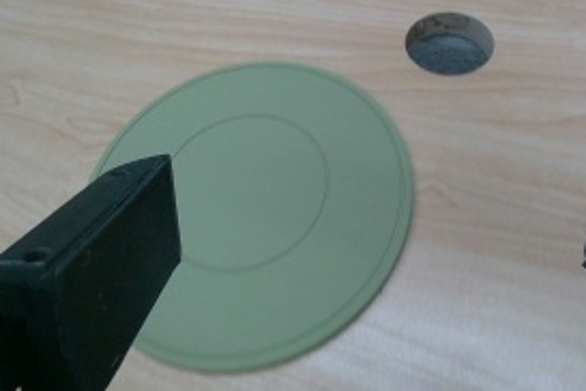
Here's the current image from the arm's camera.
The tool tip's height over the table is 10 cm.
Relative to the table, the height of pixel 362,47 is 0 cm.
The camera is 20 cm above the table.
